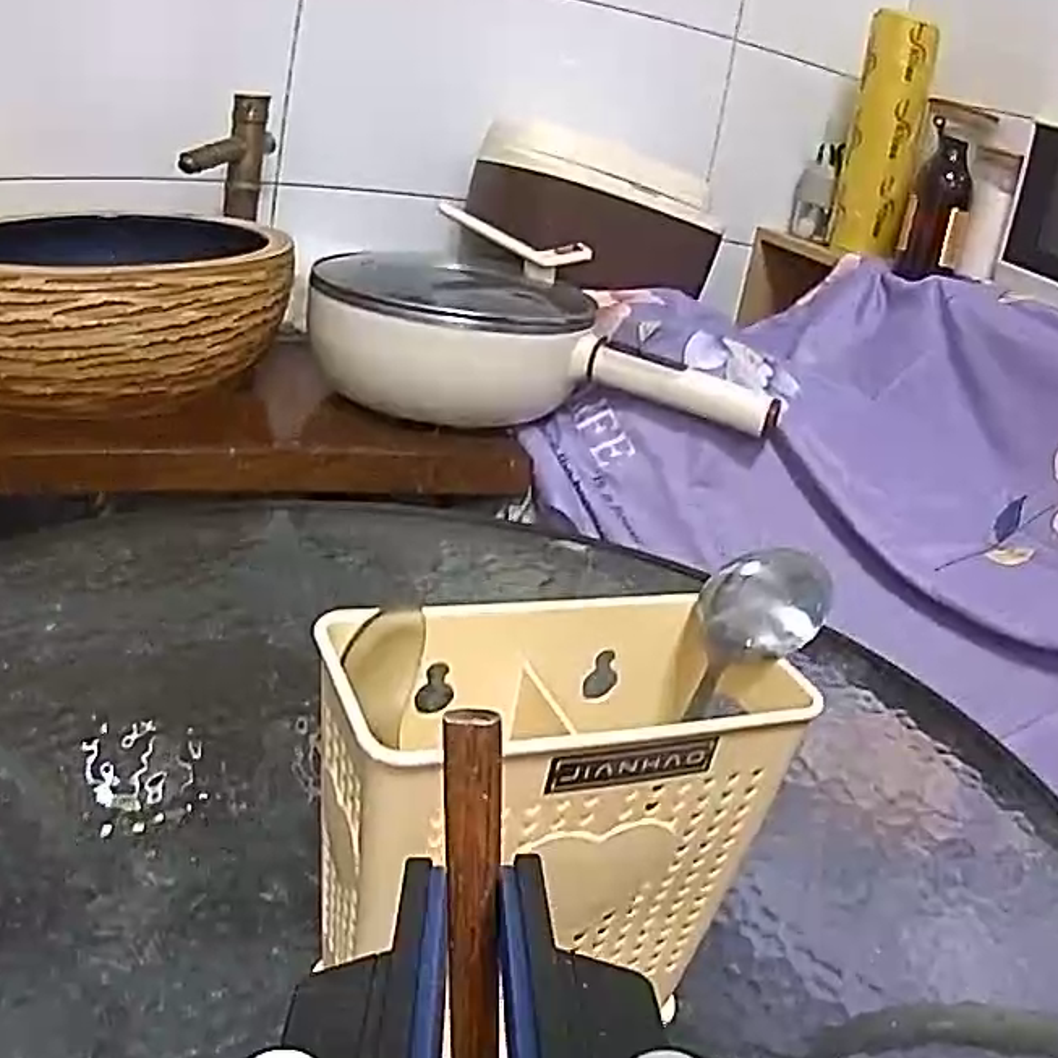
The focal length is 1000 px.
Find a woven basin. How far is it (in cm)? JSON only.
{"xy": [42, 316], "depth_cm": 73.6}
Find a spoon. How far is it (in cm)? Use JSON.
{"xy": [763, 601], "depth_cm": 31.9}
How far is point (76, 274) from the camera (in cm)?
72.6
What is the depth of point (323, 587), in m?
0.635
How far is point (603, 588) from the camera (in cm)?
69.3
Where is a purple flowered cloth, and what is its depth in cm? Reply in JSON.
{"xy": [1050, 529], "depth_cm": 82.4}
